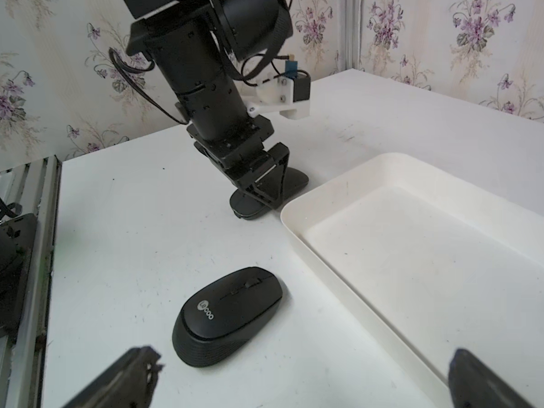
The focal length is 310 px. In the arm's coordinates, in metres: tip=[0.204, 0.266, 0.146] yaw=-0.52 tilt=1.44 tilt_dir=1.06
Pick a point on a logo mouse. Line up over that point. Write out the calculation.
Logo mouse: pixel (230, 316)
Going straight down, the gripper lands: below the picture
Gap right in the picture ≈ -0.065 m
Gap up in the picture ≈ 0.106 m
Picture right, in the arm's axes = (cos(yaw), sin(yaw)) = (cos(-0.52), sin(-0.52)) = (0.868, -0.497)
Picture up, in the arm's axes = (-sin(yaw), cos(yaw)) = (0.497, 0.868)
Move = gap right · picture right + gap up · picture up = -0.065 · (0.868, -0.497) + 0.106 · (0.497, 0.868) = (-0.004, 0.124) m
New position = tip + move = (0.204, 0.266) + (-0.004, 0.124) = (0.200, 0.390) m
Distance to move = √((-0.004)² + 0.124²) = 0.124 m
Lined up before the move (within 0.02 m)? 0.124 ≥ 0.02, so no
